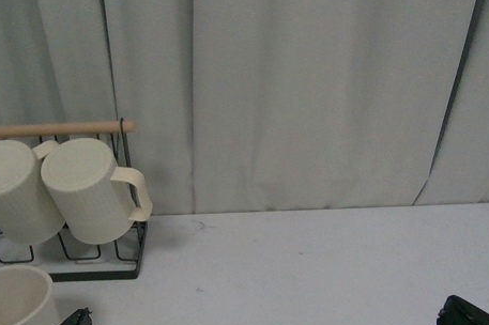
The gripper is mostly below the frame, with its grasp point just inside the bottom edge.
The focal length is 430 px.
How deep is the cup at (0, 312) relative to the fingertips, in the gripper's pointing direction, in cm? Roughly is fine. approx. 24 centimeters
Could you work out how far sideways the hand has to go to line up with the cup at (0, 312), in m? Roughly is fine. 0.22 meters to the left
